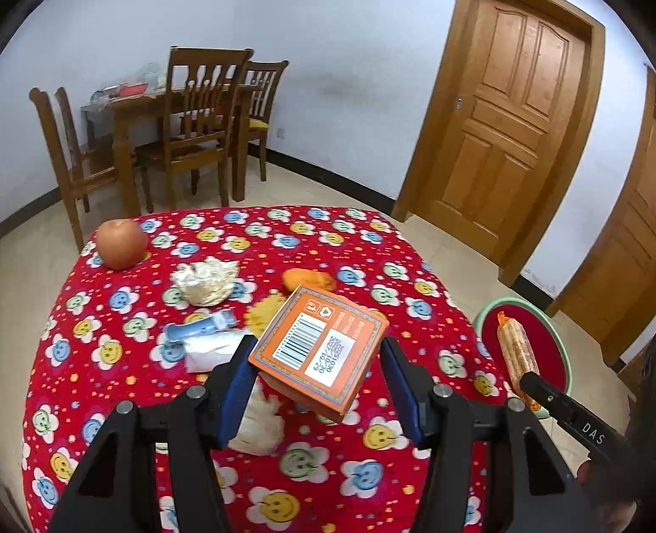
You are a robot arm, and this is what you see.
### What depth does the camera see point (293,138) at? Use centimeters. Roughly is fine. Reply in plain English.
The distance between the camera and point (293,138) comes out to 195 cm.

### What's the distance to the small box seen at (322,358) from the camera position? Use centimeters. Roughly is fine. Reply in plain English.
The photo places the small box seen at (322,358) at a depth of 9 cm.

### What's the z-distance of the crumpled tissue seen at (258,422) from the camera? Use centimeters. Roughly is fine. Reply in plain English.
The depth of the crumpled tissue seen at (258,422) is 16 cm.

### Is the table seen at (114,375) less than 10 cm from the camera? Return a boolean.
False

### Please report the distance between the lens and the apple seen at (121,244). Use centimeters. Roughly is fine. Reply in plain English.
The apple seen at (121,244) lies at roughly 25 cm from the camera.

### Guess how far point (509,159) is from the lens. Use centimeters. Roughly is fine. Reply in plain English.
Point (509,159) has a depth from the camera of 131 cm.

